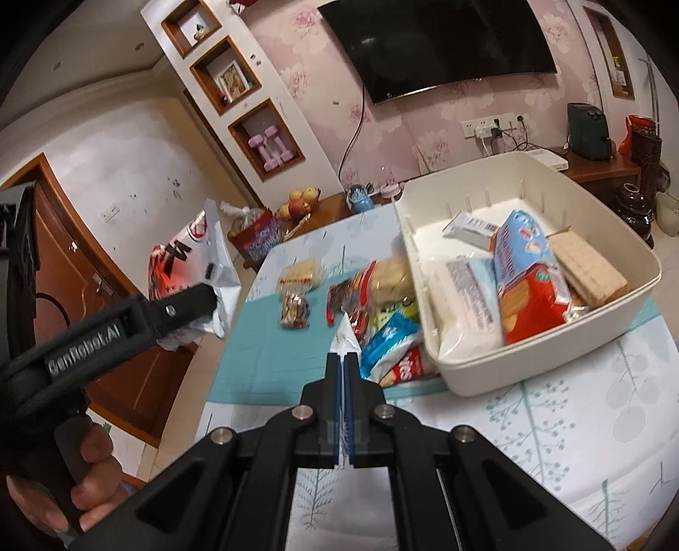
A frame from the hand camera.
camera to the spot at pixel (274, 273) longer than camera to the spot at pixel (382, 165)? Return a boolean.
False
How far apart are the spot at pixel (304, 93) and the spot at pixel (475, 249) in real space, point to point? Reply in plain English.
Looks like 49 inches.
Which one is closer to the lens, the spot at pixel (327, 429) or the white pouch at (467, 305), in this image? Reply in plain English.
It looks like the spot at pixel (327, 429) is nearer.
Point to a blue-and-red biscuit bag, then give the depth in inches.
(528, 279), 7 inches
